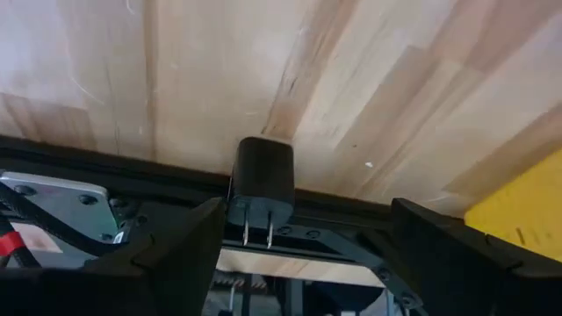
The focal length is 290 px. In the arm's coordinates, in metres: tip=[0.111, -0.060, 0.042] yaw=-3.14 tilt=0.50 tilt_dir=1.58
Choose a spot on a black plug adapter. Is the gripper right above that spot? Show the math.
Black plug adapter: pixel (262, 179)
Where the gripper would land: (302, 118)
Offset right in the picture: about -0.021 m
Offset up in the picture: about -0.020 m
Picture right, in the arm's axes = (cos(yaw), sin(yaw)) = (cos(-3.14), sin(-3.14)) = (-1.000, -0.002)
Picture up, in the arm's axes = (-sin(yaw), cos(yaw)) = (0.002, -1.000)
Move = offset right * picture right + offset up * picture up = -0.021 * (-1.000, -0.002) + (-0.020) * (0.002, -1.000) = (0.021, 0.020) m
Target = tip + move = (0.111, -0.060) + (0.021, 0.020) = (0.132, -0.040) m
Length of the move = sqrt(0.021^2 + 0.020^2) = 0.029 m
Lined up (within 0.02 m)? 0.029 >= 0.02, so no
